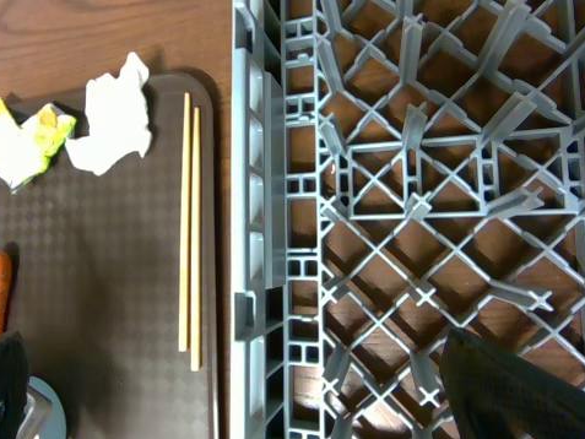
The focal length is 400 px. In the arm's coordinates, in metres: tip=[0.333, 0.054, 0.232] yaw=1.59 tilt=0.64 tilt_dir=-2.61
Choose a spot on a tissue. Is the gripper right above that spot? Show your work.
Tissue: pixel (115, 104)
Going straight down, the gripper lands at: (337, 300)
Gap right in the picture ≈ -0.205 m
Gap up in the picture ≈ 0.177 m
Picture right, in the arm's axes = (cos(yaw), sin(yaw)) = (cos(1.59), sin(1.59)) = (-0.019, 1.000)
Picture up, in the arm's axes = (-sin(yaw), cos(yaw)) = (-1.000, -0.019)
Move = gap right × picture right + gap up × picture up = -0.205 × (-0.019, 1.000) + 0.177 × (-1.000, -0.019) = (-0.173, -0.208) m
Target = tip + move = (0.333, 0.054) + (-0.173, -0.208) = (0.160, -0.154) m
Distance to move = √((-0.173)² + (-0.208)²) = 0.271 m
Lined up (within 0.02 m)? 0.271 ≥ 0.02, so no
